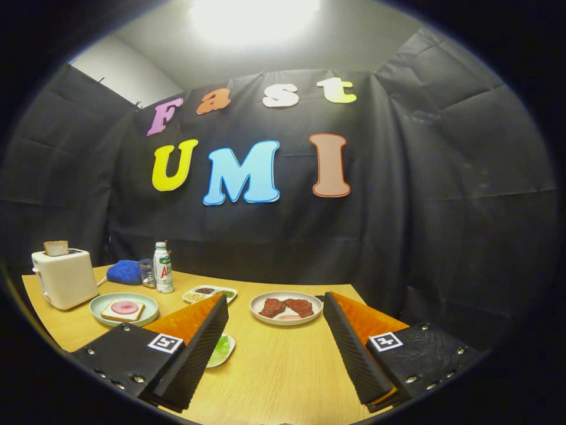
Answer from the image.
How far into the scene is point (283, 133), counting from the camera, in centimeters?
About 66.0 cm.
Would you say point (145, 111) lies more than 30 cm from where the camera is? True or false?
True.
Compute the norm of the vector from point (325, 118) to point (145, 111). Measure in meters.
About 0.963 m.
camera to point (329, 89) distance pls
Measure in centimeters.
About 58.8 cm.
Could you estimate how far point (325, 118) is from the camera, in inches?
About 23.6 in.
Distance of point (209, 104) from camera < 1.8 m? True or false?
True.
